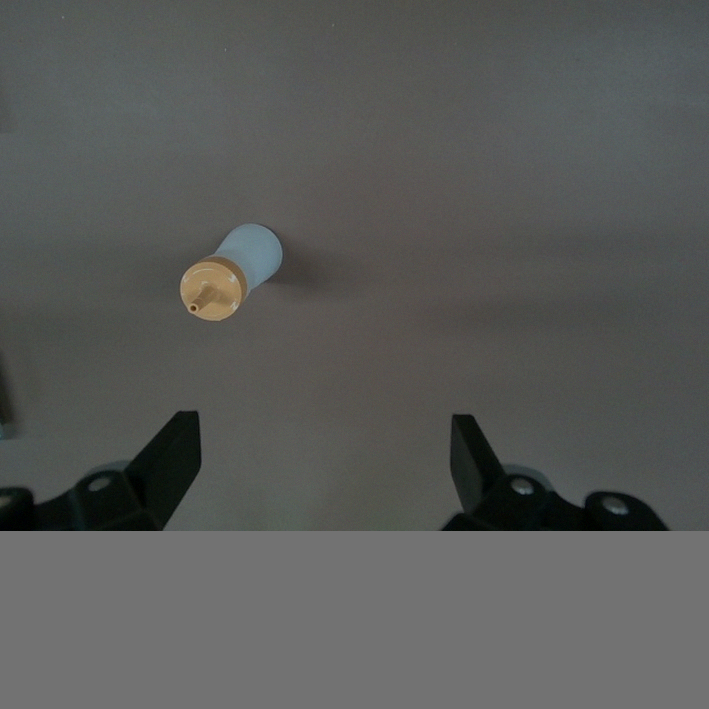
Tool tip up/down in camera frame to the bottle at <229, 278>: up
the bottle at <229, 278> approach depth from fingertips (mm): 205
